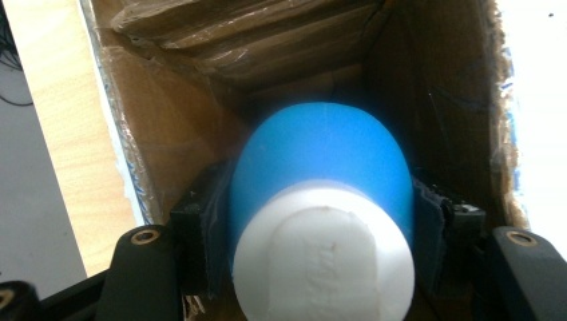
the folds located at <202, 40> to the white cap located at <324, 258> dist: 10 cm
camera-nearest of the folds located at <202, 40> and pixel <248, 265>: Pixel <248, 265>
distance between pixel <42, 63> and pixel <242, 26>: 29 cm
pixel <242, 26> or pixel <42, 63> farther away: Pixel <42, 63>
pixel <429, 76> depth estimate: 9 cm
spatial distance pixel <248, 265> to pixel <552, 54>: 28 cm
